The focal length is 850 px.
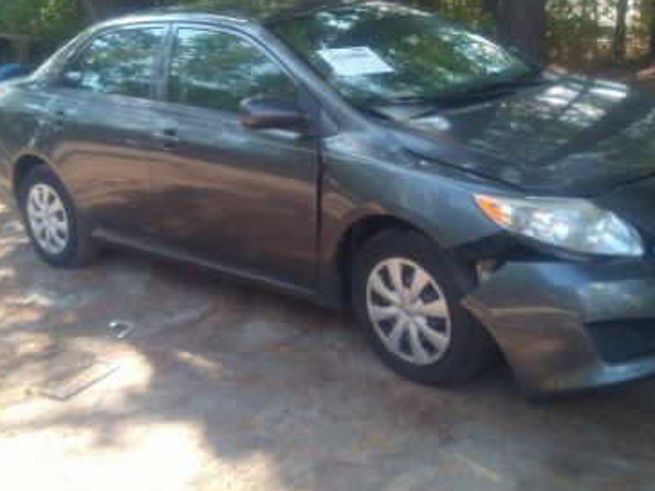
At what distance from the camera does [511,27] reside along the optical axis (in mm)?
8433

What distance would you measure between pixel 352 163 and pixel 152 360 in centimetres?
159

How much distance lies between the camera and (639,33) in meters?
10.9

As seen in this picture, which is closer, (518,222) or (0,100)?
(518,222)

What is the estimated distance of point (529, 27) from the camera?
8.40 meters

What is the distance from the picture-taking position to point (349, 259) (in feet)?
13.1

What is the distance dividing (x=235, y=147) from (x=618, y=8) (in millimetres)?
8451

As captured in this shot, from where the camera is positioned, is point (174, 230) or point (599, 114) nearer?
point (599, 114)

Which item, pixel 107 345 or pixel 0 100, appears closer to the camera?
pixel 107 345

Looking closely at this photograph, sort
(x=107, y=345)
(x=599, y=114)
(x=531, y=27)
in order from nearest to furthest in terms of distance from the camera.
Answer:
(x=599, y=114) → (x=107, y=345) → (x=531, y=27)

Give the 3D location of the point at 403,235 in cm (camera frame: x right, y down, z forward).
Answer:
(33, -4, 364)

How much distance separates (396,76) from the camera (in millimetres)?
4226

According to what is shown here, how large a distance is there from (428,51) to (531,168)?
1456 mm

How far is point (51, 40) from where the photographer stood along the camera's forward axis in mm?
11413

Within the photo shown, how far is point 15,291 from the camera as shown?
18.8 ft

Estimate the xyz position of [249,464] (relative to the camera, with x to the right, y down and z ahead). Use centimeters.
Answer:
(-31, 87, 348)

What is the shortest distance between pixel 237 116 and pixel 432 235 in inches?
54.8

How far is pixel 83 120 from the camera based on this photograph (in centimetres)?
522

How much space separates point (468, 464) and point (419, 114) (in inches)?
60.9

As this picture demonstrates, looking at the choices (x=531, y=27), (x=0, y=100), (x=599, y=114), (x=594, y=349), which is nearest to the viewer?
(x=594, y=349)

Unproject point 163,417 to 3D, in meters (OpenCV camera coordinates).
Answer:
(-0.74, 0.77, 3.92)

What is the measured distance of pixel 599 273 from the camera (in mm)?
3105

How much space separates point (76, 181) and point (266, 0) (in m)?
1.67
